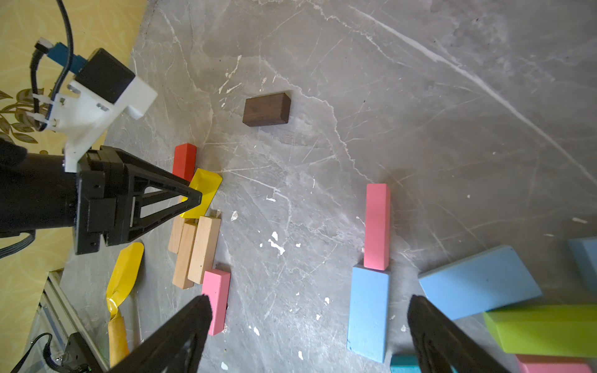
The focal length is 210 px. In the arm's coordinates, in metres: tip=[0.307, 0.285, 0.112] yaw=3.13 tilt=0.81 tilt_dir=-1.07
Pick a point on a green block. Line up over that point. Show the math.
Green block: pixel (542, 329)
Where the gripper would land: (355, 277)
Offset right in the image: about 0.103 m
Offset up in the image: about -0.016 m
Image right, in the arm's axes = (cos(yaw), sin(yaw)) = (cos(3.13), sin(3.13)) = (-1.000, 0.012)
Image up, in the arm's axes = (-sin(yaw), cos(yaw)) = (-0.012, -1.000)
Move = offset right * image right + offset up * image up = 0.103 * (-1.000, 0.012) + (-0.016) * (-0.012, -1.000) = (-0.103, 0.017) m
New position = tip + move = (0.307, 0.285) + (-0.103, 0.017) = (0.204, 0.302) m
Length of the move = sqrt((-0.103)^2 + 0.017^2) = 0.104 m
Already lined up (within 0.02 m)? 0.104 >= 0.02, so no
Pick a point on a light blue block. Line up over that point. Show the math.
Light blue block: pixel (368, 309)
Where the gripper would land: (355, 277)
Offset right in the image: about 0.009 m
Offset up in the image: about -0.022 m
Image right, in the arm's axes = (cos(yaw), sin(yaw)) = (cos(3.13), sin(3.13)) = (-1.000, 0.012)
Image up, in the arm's axes = (-sin(yaw), cos(yaw)) = (-0.012, -1.000)
Move = offset right * image right + offset up * image up = 0.009 * (-1.000, 0.012) + (-0.022) * (-0.012, -1.000) = (-0.009, 0.022) m
New position = tip + move = (0.307, 0.285) + (-0.009, 0.022) = (0.298, 0.307) m
Length of the move = sqrt((-0.009)^2 + 0.022^2) = 0.024 m
Already lined up (within 0.02 m)? 0.024 >= 0.02, so no
